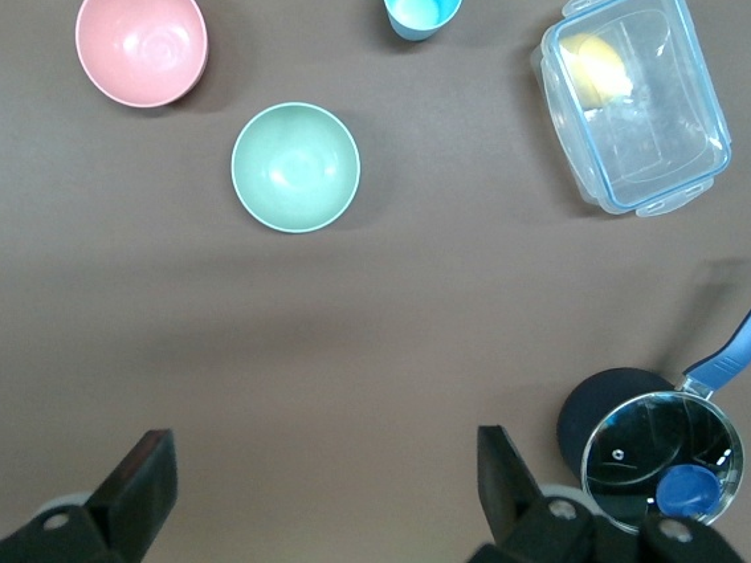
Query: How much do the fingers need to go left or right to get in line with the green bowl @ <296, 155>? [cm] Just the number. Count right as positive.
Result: -6.0
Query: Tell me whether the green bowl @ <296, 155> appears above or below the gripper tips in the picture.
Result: above
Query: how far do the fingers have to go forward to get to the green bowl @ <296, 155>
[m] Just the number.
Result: 0.429
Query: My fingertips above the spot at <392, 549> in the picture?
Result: yes
